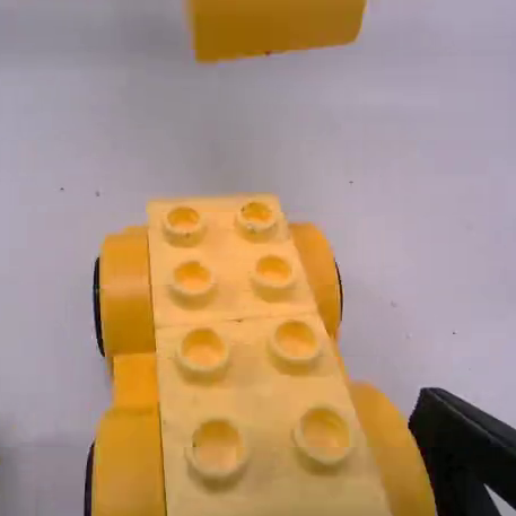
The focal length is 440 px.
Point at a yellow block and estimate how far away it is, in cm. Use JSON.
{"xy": [241, 16], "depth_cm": 7.9}
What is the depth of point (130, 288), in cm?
9.6
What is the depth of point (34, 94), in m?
0.219
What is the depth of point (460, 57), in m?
0.264
